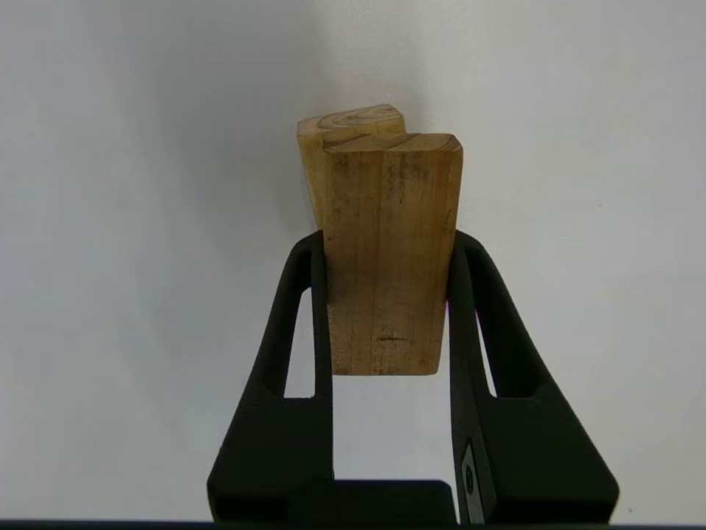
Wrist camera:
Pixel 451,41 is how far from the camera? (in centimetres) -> around 17.7 centimetres
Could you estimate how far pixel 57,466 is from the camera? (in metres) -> around 0.224 metres
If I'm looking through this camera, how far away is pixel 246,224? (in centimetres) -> around 19.2 centimetres
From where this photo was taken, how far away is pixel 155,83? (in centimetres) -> around 16.8 centimetres
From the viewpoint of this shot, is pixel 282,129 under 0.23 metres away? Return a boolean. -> true
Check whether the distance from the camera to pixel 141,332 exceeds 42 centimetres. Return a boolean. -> false
